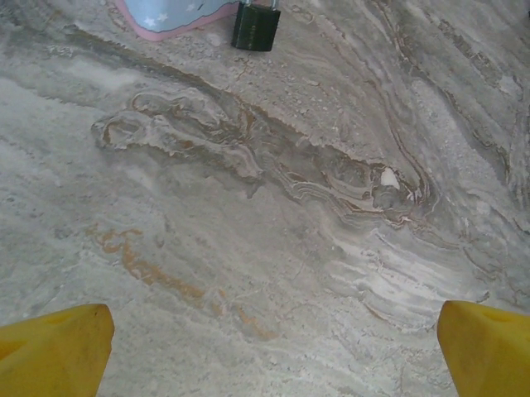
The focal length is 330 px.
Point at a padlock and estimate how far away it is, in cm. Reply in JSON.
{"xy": [257, 21], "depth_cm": 22.2}
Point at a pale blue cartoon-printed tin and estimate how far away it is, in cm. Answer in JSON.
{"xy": [157, 20], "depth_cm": 19.1}
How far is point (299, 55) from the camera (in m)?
0.265
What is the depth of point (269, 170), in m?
0.227
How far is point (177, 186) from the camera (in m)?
0.195
